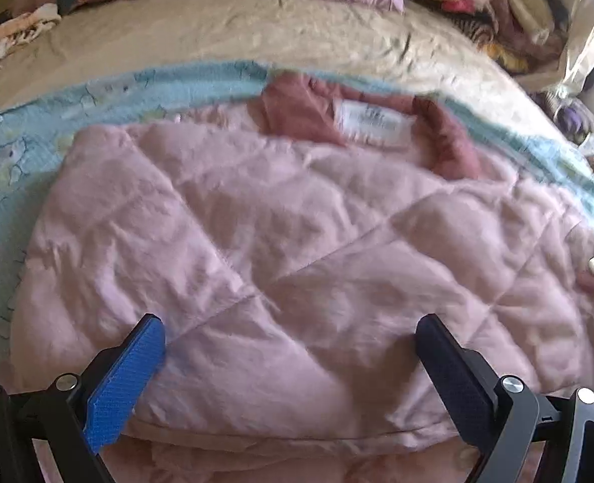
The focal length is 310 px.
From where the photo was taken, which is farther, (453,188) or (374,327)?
(453,188)

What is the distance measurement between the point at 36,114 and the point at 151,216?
0.310 metres

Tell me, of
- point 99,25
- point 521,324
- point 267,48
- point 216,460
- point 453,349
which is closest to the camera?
point 453,349

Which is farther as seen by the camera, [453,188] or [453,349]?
[453,188]

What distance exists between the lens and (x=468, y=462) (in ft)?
0.407

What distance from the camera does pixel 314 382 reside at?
10.8 centimetres

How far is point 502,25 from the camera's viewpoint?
99.7cm

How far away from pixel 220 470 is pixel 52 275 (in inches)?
4.84

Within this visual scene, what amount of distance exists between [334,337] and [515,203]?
18.7 cm

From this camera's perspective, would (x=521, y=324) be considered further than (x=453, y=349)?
Yes

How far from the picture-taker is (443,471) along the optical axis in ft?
0.400

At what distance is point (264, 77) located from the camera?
33.9cm

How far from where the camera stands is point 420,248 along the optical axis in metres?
0.153

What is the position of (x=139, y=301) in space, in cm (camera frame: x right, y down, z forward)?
(-6.9, 2.7, 12.2)

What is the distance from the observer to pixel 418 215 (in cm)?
16.5

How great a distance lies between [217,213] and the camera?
15.1 centimetres

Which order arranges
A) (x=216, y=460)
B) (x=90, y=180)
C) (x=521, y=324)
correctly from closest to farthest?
(x=216, y=460) → (x=521, y=324) → (x=90, y=180)

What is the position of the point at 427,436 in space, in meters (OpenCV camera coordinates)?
(0.053, 0.078, 0.098)

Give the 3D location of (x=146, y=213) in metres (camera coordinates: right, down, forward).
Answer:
(-0.077, -0.014, 0.145)

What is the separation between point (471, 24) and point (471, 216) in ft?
4.892

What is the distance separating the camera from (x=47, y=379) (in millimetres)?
94

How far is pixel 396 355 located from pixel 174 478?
0.117m

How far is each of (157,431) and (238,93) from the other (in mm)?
325
